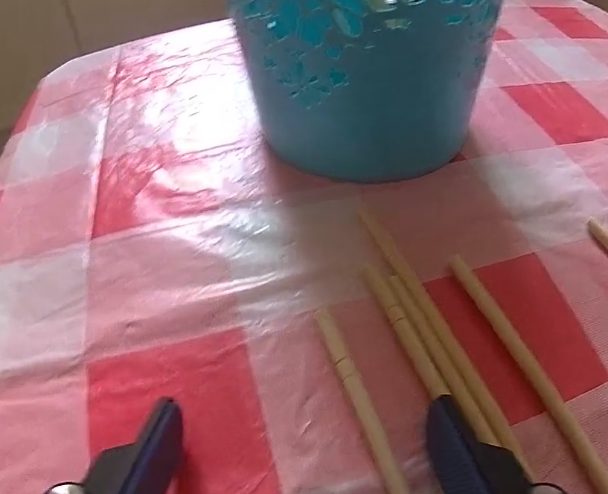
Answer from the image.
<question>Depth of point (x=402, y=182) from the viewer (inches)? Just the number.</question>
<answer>7.3</answer>
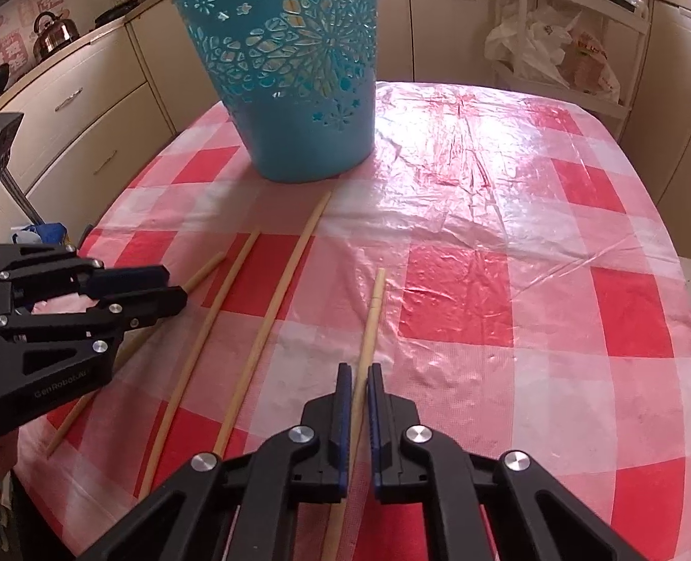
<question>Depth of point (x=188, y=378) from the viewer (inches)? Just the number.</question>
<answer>5.4</answer>
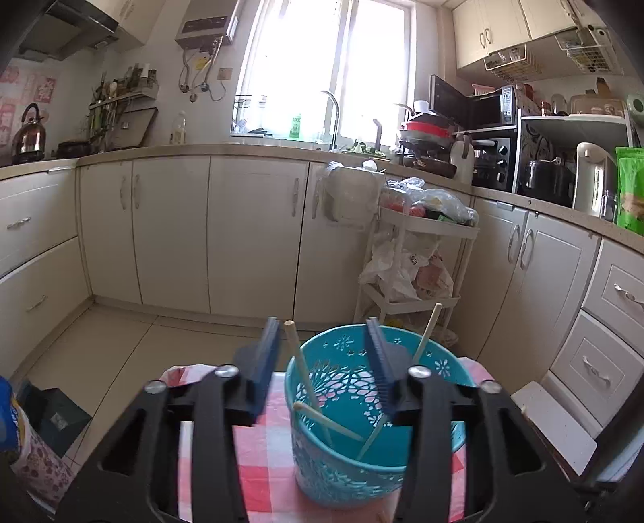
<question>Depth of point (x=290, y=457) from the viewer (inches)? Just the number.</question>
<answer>8.0</answer>
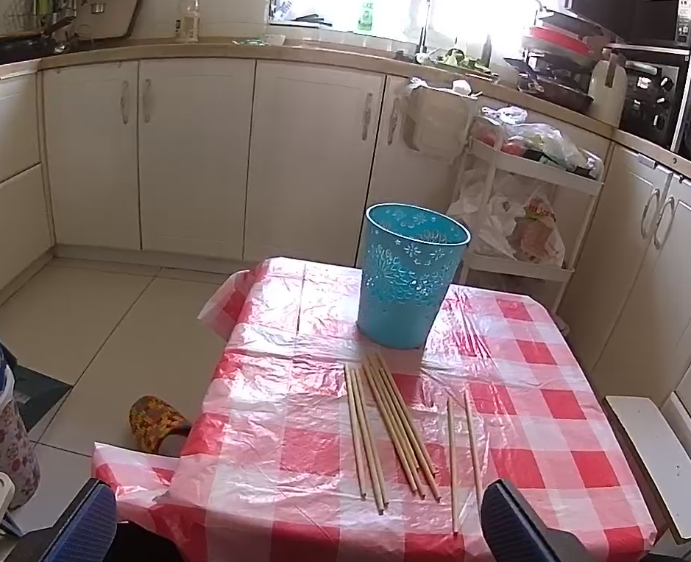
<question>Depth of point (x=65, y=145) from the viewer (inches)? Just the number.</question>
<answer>50.3</answer>
